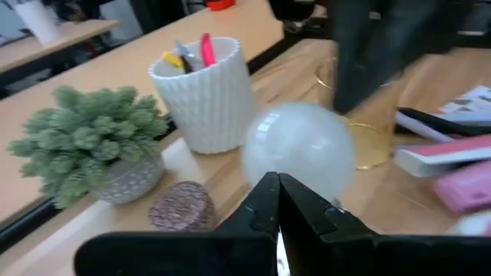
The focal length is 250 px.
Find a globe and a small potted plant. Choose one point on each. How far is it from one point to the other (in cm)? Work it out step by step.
Globe: at (297, 144), depth ≈ 11.9 cm
Small potted plant: at (90, 146), depth ≈ 22.6 cm
Difference across the image ≈ 16.7 cm
Depth difference = 22.6 − 11.9 = 10.7 cm
Straight-line distance = √(difference across the image² + depth difference²) = √(16.7² + 10.7²) = 19.8 cm
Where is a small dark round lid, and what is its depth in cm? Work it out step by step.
Position in the image: (181, 213)
Opposite edges: (151, 207), (212, 205)
Apparent span = √((212 − 151)² + (207 − 205)²) = 61 px
Real span ≈ 6.1 cm
Distance from the camera = focal length × real span ÷ apparent span = 250 × 6.1 ÷ 61 = 25.0 cm
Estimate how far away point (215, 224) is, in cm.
26.0
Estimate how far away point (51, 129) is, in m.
0.23
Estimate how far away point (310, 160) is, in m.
0.12
